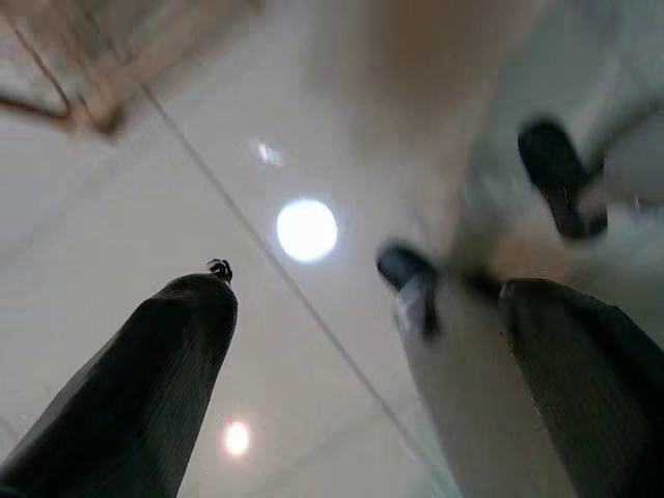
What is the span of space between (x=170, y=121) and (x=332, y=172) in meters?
0.251

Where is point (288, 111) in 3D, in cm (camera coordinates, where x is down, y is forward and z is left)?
(-19.9, 60.4, 6.6)

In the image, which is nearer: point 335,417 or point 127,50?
point 127,50

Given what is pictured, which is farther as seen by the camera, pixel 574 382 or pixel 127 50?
pixel 127 50

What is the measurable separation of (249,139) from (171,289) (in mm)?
566

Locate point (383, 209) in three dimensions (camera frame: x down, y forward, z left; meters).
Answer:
(-0.060, 0.620, -0.071)

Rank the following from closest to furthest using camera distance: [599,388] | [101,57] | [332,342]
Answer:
[599,388], [101,57], [332,342]

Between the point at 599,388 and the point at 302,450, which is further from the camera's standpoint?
the point at 302,450

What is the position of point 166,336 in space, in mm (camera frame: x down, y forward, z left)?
(14, 68, 27)

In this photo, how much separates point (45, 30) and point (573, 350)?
2.138 ft

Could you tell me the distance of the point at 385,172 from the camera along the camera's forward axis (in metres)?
0.612

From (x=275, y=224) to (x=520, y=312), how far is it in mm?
562

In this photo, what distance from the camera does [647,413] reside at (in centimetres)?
6.1

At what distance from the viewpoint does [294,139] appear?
61.1 cm

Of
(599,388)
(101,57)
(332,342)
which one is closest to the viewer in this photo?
(599,388)

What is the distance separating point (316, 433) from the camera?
69.8 centimetres

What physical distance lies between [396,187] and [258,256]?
0.234m

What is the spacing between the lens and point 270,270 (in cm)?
65.2

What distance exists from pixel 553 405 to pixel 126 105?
0.682 m

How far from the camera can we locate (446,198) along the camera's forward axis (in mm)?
613

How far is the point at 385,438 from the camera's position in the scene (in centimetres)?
68.3

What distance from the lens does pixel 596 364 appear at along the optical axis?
68 millimetres

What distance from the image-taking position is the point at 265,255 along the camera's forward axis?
64.9 centimetres
